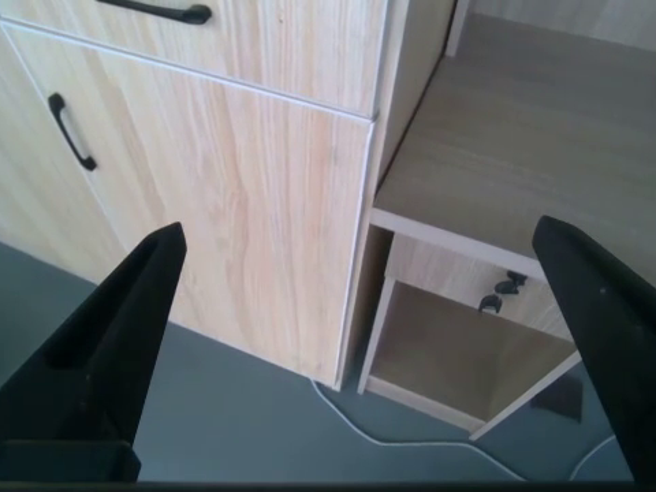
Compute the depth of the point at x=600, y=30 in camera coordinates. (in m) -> 0.691
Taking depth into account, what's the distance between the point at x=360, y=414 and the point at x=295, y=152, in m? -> 0.740
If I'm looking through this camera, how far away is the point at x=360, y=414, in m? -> 1.019
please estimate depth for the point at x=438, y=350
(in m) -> 0.989
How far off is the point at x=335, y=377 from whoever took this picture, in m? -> 0.917
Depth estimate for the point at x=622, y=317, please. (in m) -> 0.094
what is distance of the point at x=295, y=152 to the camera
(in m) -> 0.465
